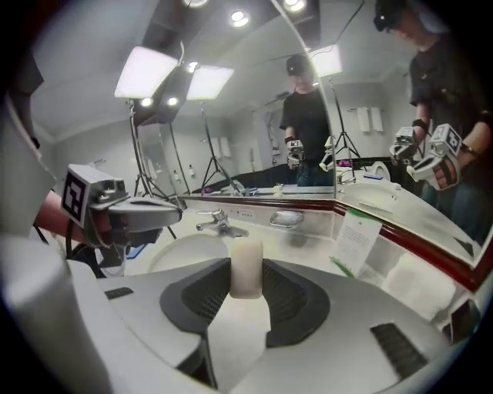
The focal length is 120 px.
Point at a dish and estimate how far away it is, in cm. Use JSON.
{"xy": [287, 218], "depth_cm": 36.0}
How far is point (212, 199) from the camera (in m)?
0.717
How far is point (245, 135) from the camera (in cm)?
201.8
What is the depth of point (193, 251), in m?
0.445
